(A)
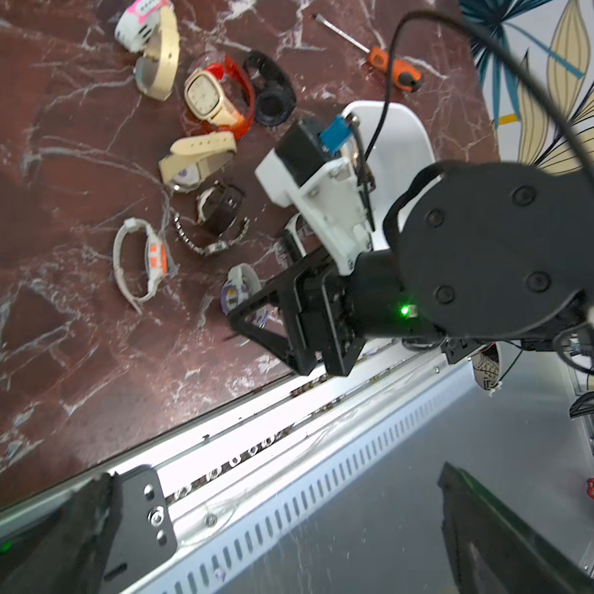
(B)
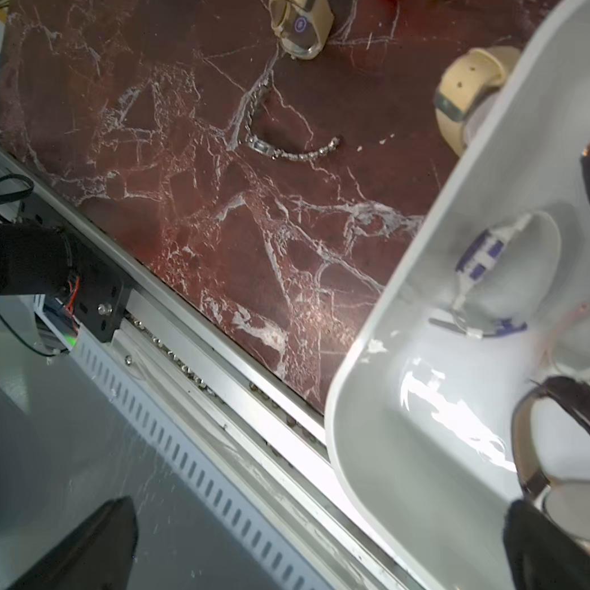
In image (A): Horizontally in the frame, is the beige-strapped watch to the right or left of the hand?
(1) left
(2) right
(1)
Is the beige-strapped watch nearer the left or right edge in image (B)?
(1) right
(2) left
(1)
